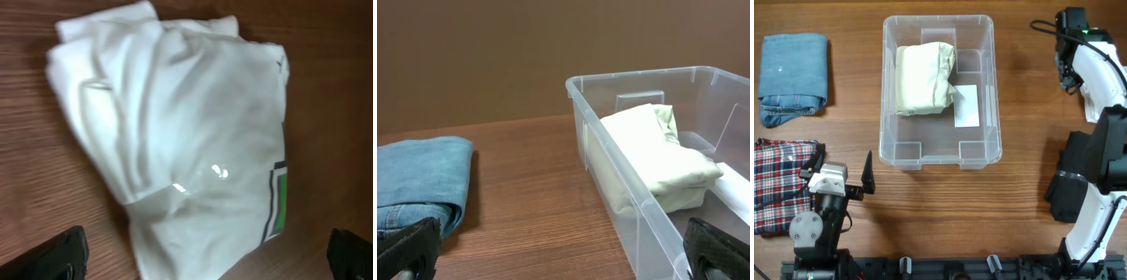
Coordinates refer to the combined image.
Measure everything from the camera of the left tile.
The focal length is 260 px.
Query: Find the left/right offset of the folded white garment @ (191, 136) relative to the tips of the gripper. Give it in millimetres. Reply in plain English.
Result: The lateral shift required before the jaws line up with the folded white garment @ (191, 136) is 13 millimeters left.
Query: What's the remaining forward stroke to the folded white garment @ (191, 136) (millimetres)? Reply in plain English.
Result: To be level with the folded white garment @ (191, 136), the gripper must still advance 73 millimeters.
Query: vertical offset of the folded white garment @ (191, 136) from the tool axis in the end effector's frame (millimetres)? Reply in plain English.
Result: Looking through the wrist camera, the vertical separation between the gripper's forward line and the folded white garment @ (191, 136) is 9 millimeters up.
